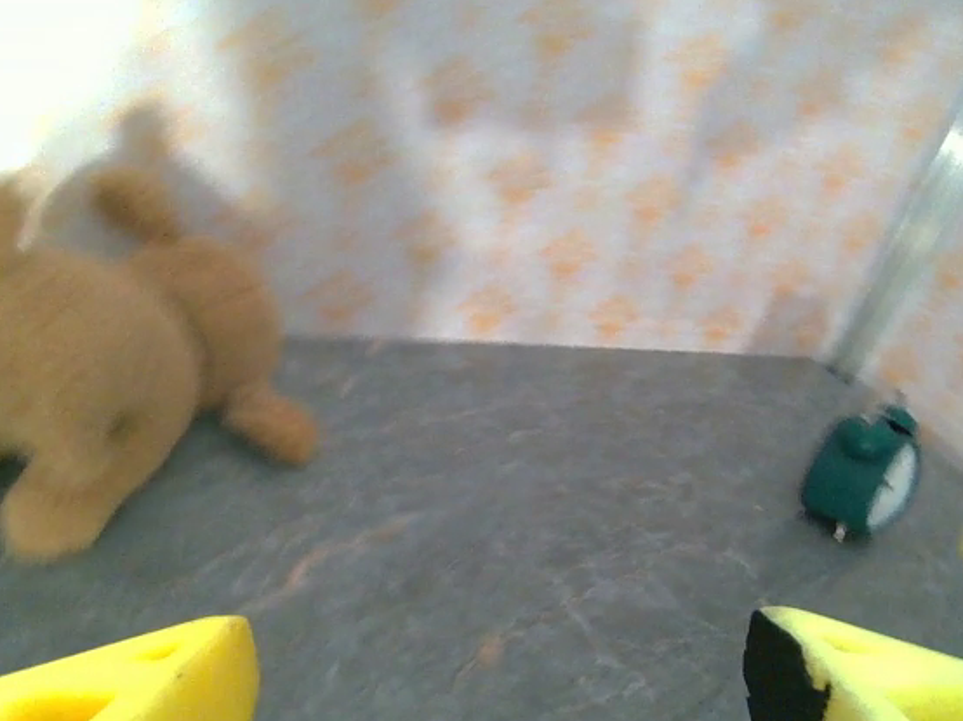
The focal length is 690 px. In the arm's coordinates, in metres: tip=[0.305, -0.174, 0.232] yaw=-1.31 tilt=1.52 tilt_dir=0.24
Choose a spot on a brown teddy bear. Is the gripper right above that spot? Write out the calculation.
Brown teddy bear: at (84, 358)
Where the gripper would land: below the image
Gap right in the image: about -0.173 m
Gap up in the image: about 0.214 m
Image right, in the arm's axes = (cos(yaw), sin(yaw)) = (cos(-1.31), sin(-1.31)) = (0.258, -0.966)
Image up, in the arm's axes = (-sin(yaw), cos(yaw)) = (0.966, 0.258)
Move = gap right * image right + gap up * image up = -0.173 * (0.258, -0.966) + 0.214 * (0.966, 0.258) = (0.162, 0.222) m
Goal = tip + move = (0.305, -0.174) + (0.162, 0.222) = (0.467, 0.048) m
Distance to move = sqrt(0.162^2 + 0.222^2) = 0.275 m
Lined up (within 0.02 m)? 0.275 >= 0.02, so no
